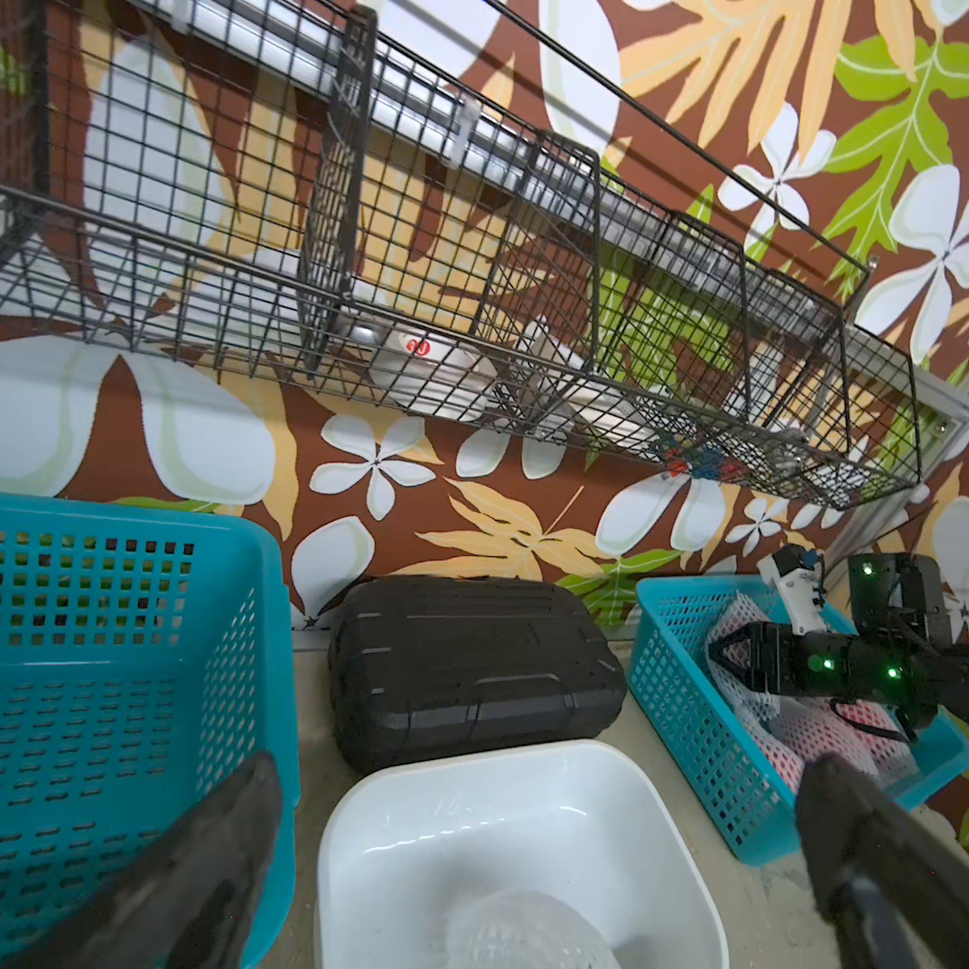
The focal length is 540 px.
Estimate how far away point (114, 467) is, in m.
0.354
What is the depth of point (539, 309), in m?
0.410
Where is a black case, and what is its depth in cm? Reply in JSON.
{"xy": [464, 664], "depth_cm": 42.2}
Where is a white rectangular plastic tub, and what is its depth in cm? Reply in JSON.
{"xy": [551, 819], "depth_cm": 42.1}
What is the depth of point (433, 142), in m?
0.294
